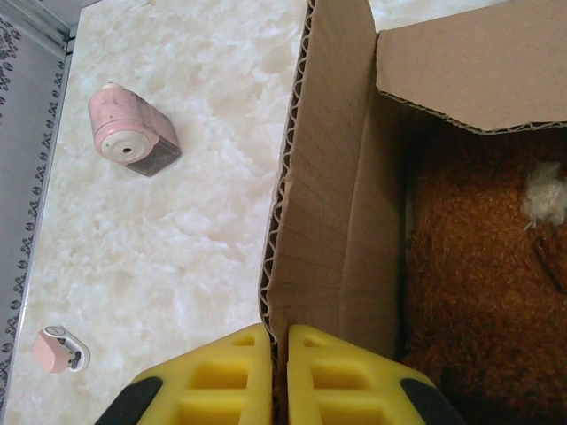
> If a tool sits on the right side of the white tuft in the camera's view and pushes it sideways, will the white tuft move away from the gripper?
No.
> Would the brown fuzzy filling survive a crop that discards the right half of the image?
No.
